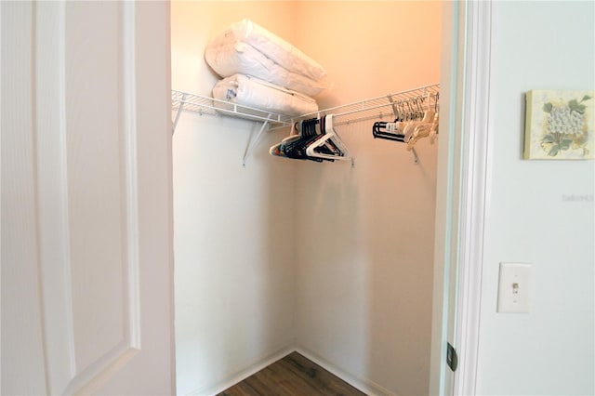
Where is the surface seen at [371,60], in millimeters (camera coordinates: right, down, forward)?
(484, -899, 1652)

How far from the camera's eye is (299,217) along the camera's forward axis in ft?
6.96

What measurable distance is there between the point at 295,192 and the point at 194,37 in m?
1.26

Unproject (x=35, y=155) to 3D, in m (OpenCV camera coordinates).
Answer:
(-0.30, -0.05, 0.29)

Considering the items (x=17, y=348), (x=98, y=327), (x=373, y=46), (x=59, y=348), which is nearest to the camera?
(x=17, y=348)

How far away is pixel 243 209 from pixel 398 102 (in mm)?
1217

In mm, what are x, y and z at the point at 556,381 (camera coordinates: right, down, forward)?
(626, 444, 610)

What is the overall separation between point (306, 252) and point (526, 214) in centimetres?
162

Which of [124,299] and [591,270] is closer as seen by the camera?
[124,299]

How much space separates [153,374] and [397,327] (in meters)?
1.51

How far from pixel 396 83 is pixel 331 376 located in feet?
6.82

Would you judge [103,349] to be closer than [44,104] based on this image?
No

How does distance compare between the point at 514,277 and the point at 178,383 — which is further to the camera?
the point at 178,383

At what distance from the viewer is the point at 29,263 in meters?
0.28

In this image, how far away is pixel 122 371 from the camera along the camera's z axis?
43 centimetres

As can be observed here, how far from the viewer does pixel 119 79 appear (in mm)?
413

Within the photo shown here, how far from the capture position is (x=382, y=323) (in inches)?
65.5

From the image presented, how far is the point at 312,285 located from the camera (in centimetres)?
205

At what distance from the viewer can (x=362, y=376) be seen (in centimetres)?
176

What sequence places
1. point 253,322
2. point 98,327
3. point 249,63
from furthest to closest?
1. point 253,322
2. point 249,63
3. point 98,327

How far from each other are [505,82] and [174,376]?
1.01 meters

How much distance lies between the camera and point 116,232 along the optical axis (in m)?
0.42

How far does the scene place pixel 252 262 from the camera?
1.92m
